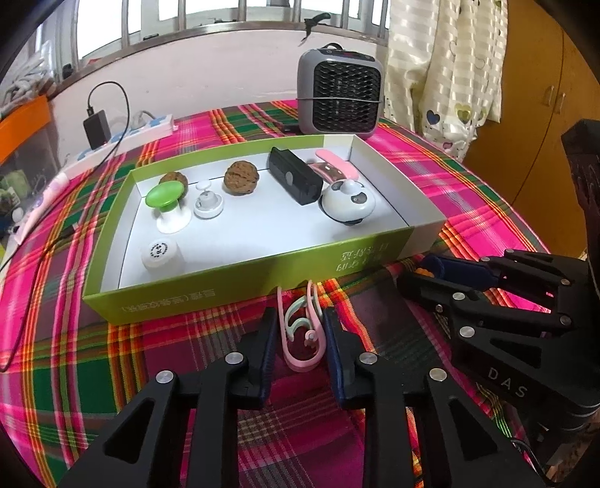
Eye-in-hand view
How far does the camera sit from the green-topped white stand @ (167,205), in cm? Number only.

15.1

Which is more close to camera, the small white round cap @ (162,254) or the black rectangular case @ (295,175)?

small white round cap

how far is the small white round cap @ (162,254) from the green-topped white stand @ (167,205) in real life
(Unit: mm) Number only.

47

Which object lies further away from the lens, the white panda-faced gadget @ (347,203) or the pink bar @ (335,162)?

pink bar

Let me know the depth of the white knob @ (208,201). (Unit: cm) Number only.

16.3

